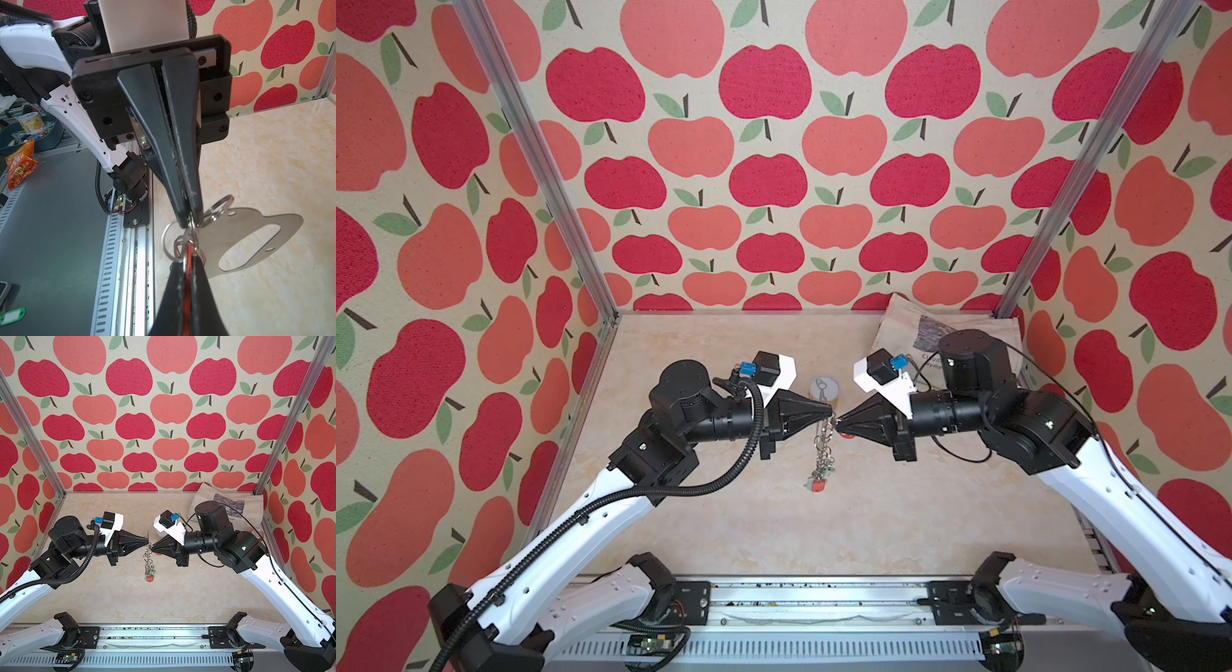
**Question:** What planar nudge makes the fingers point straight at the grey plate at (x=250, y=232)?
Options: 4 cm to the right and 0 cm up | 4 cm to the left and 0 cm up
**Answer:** 4 cm to the right and 0 cm up

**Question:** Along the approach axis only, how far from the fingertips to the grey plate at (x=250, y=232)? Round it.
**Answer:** 2 cm

